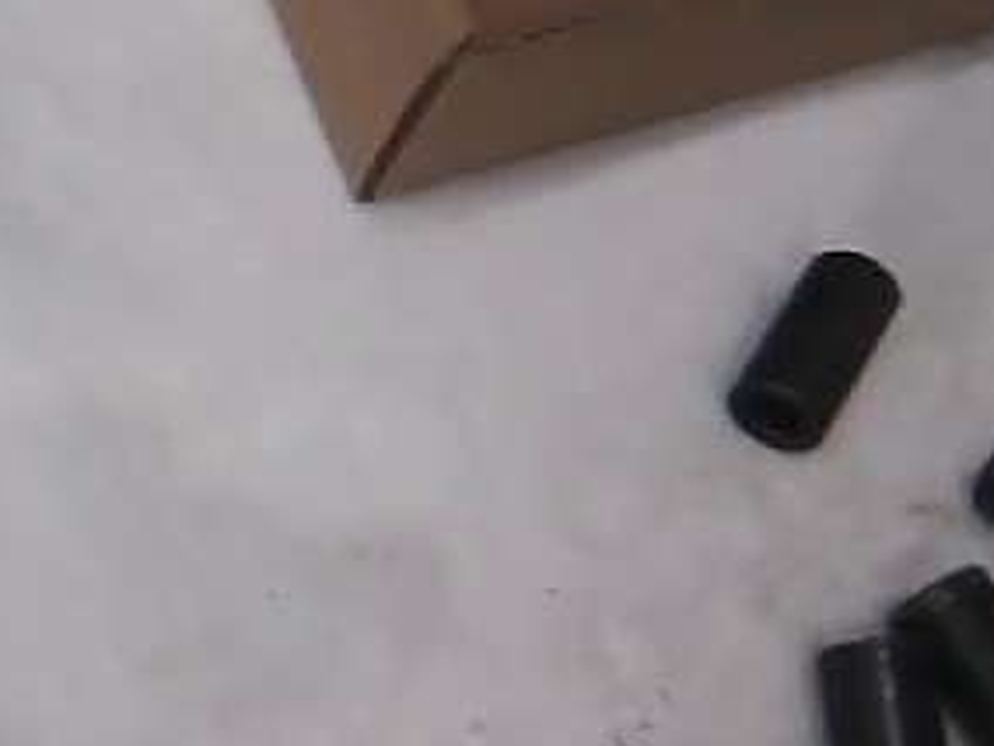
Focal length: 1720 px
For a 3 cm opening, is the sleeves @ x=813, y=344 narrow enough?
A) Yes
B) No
A)
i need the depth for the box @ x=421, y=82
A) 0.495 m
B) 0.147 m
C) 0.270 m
C)
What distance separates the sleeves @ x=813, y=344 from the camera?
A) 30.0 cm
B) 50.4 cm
A)
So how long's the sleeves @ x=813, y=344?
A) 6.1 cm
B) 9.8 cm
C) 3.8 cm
C)
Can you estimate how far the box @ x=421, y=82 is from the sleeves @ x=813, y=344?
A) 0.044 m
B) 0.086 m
B)
